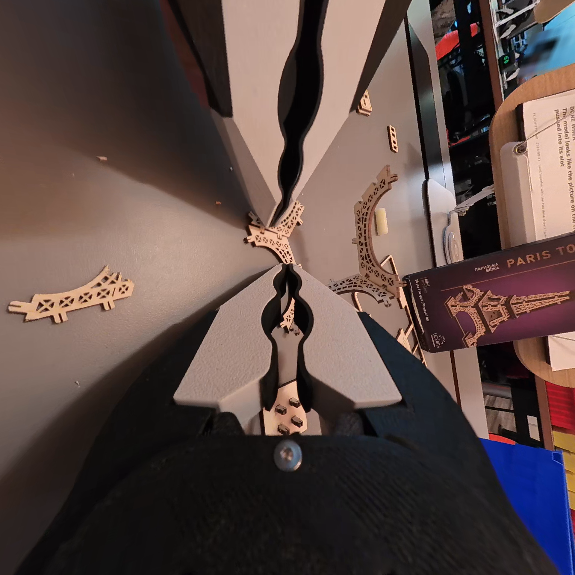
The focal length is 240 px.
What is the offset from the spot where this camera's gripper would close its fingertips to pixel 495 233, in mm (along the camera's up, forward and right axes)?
(318, 1324, 1275)

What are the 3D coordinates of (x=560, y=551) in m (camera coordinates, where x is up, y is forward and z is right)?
(-0.275, 0.252, 0.284)

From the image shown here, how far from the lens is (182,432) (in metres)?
0.057

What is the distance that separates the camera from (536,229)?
25.4 centimetres

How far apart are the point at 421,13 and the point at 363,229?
58.0 cm

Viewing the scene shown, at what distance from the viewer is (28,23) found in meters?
0.084

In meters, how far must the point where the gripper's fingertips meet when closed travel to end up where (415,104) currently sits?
0.414

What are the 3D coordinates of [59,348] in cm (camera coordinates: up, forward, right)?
(-2.1, 8.3, -7.8)

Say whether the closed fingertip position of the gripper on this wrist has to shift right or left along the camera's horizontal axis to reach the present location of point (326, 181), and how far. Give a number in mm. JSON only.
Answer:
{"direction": "right", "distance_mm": 32}

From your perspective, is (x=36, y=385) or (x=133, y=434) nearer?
(x=133, y=434)

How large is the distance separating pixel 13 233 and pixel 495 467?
57.1 cm

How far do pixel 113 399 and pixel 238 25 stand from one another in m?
0.129

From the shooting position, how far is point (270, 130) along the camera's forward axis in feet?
0.304

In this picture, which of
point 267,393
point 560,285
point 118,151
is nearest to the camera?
point 267,393

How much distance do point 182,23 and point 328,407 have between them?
112 millimetres

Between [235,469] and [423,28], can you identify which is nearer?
[235,469]

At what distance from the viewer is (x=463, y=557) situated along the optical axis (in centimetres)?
3.8

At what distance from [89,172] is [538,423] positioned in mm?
1969

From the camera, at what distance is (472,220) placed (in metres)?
1.587

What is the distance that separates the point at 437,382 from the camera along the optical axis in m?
0.069

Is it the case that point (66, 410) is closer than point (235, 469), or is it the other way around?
point (235, 469)

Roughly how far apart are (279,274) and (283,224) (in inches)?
1.94

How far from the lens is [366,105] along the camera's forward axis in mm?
244

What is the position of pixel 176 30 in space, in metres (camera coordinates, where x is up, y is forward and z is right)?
(0.085, 0.080, -0.037)

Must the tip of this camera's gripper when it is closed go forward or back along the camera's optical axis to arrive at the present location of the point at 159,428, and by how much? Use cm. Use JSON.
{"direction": "back", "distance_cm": 9.5}

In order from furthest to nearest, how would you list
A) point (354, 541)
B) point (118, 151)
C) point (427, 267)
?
point (427, 267) > point (118, 151) > point (354, 541)

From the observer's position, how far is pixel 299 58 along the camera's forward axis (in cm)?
9.4
